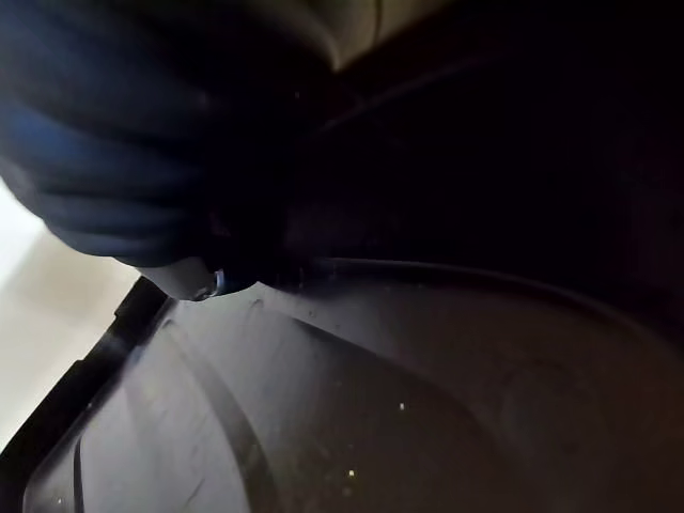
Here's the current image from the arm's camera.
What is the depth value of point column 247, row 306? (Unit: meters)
0.12 meters
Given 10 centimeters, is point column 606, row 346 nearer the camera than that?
Yes
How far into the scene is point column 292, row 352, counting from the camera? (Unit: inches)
4 inches
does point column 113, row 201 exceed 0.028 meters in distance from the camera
Yes
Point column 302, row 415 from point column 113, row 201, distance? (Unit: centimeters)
7 centimeters
